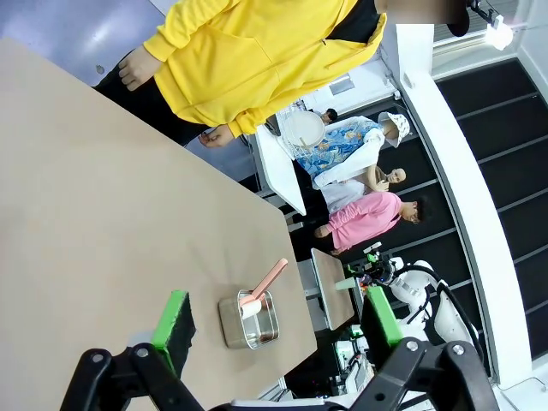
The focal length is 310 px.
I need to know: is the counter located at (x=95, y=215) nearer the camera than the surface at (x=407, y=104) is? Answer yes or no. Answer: yes
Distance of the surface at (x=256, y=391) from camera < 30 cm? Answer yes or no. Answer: no
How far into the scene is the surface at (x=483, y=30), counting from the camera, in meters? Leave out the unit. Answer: 3.190
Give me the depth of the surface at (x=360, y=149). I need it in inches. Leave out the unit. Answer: 89.4
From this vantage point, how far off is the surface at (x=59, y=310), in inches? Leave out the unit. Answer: 11.5
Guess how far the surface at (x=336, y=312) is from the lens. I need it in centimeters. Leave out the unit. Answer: 218.8
